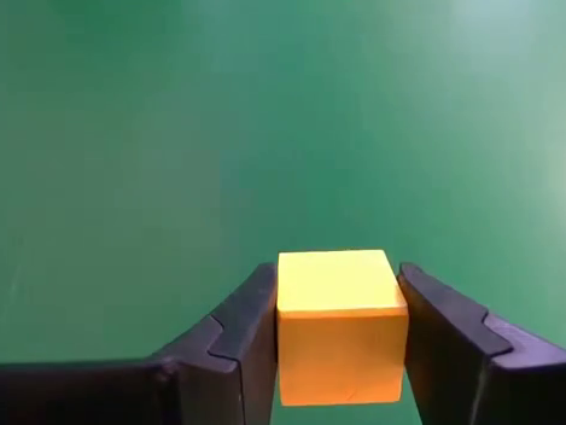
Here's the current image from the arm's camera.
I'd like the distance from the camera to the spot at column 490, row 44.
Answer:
Maybe 26.4 cm.
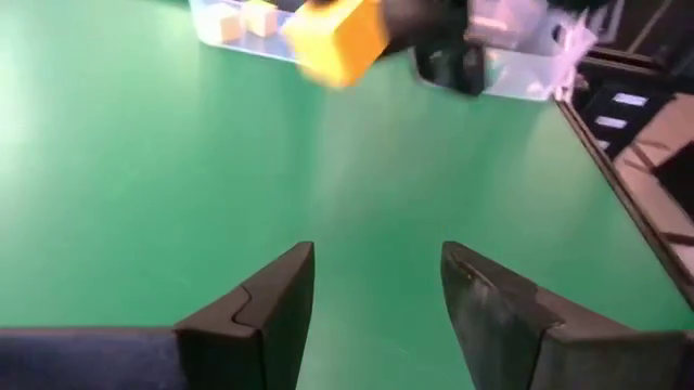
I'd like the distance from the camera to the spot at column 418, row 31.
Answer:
Maybe 18.8 cm.
